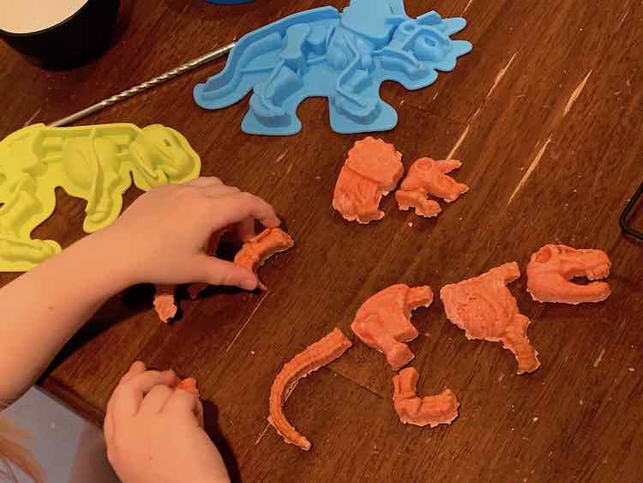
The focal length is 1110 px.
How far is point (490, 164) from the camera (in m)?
0.675
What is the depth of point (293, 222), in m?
0.680
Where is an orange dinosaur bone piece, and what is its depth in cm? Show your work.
Location: (297, 373)
Edges: (275, 429), (335, 329)
Size in the image = √((335 - 275)² + (429 - 329)²) = 117 px
Actual size ≈ 6.6 cm
Distance = focal length · actual size / size in the image = 1110 · 6.6 / 117 = 62.6 cm
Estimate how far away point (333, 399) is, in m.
0.630
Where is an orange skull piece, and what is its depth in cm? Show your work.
Location: (563, 270)
Edges: (527, 274), (608, 275)
Size in the image = √((608 - 527)² + (275 - 274)²) = 81 px
Actual size ≈ 4.6 cm
Distance = focal length · actual size / size in the image = 1110 · 4.6 / 81 = 63.0 cm
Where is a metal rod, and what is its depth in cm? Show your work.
Location: (145, 85)
Edges: (51, 126), (234, 45)
Size in the image = √((234 - 51)² + (126 - 45)²) = 200 px
Actual size ≈ 13.4 cm
Distance = focal length · actual size / size in the image = 1110 · 13.4 / 200 = 74.4 cm
